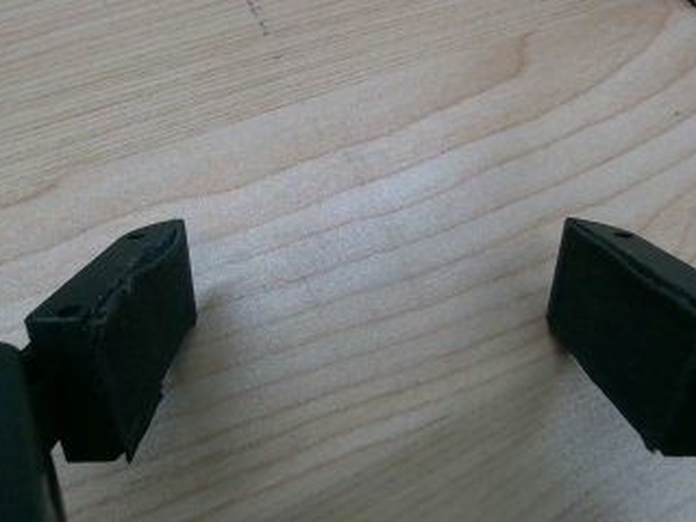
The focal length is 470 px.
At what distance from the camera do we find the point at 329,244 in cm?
11.1

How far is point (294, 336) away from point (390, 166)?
0.163 feet

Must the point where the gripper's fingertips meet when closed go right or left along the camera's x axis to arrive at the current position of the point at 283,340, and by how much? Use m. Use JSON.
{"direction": "left", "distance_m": 0.017}

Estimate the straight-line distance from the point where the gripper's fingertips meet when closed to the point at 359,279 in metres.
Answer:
0.009

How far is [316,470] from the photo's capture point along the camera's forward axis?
0.091 m

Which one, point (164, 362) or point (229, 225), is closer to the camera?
point (164, 362)

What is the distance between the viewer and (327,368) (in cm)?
10.0

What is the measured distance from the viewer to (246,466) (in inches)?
3.60

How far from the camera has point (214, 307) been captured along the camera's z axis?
104mm

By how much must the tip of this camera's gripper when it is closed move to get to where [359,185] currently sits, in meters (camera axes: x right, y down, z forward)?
(0.000, -0.014, 0.011)

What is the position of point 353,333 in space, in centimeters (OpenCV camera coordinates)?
(0.1, 1.6, 10.3)

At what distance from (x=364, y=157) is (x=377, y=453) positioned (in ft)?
0.232

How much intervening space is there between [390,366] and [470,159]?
0.058 m

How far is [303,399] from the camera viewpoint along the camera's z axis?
0.097 meters

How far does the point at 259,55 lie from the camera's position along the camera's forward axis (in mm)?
135

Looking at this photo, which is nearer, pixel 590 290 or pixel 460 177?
pixel 590 290

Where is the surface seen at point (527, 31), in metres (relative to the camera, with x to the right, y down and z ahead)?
(0.054, -0.069, 0.142)

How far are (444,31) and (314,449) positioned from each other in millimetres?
122

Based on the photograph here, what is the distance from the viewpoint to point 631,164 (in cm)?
12.3

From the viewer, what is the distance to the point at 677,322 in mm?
66

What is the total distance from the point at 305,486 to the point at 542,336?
0.059m

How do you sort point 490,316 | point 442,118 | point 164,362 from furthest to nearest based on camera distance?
1. point 442,118
2. point 490,316
3. point 164,362

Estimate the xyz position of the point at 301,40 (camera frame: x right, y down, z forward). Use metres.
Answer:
(-0.014, -0.065, 0.139)

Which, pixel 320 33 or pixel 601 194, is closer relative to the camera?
pixel 601 194

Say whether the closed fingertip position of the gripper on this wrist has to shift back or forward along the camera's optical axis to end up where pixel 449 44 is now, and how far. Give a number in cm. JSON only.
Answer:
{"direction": "forward", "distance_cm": 3.1}

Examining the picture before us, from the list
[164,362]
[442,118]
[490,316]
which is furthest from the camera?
[442,118]
